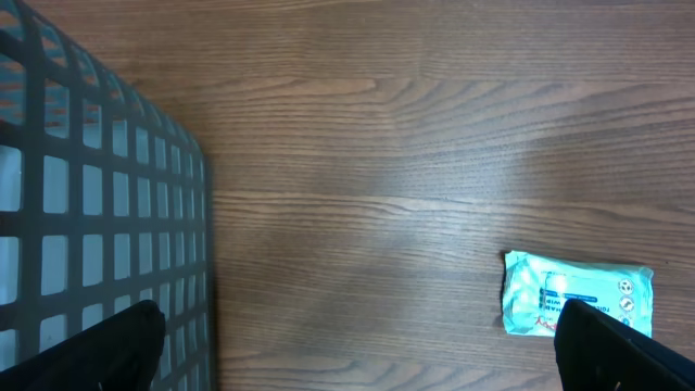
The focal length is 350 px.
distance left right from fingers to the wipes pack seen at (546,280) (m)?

0.178 meters right

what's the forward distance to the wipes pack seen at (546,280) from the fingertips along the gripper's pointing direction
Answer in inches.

7.0 inches

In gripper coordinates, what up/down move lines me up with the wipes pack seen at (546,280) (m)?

0.134 meters down

